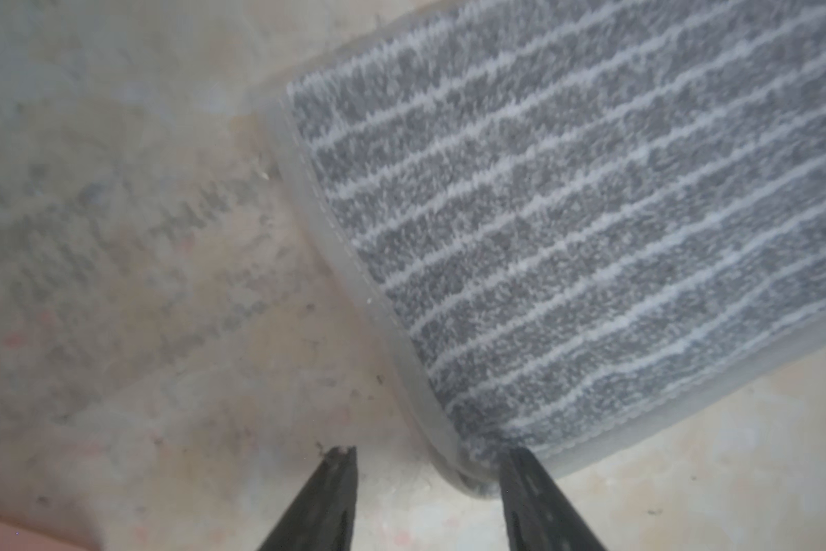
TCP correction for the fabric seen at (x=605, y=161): Right 2.1 inches, up 2.6 inches
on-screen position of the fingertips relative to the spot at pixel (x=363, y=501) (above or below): Above
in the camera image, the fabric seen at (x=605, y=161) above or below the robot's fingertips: Above
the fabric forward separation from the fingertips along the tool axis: 1.3 inches
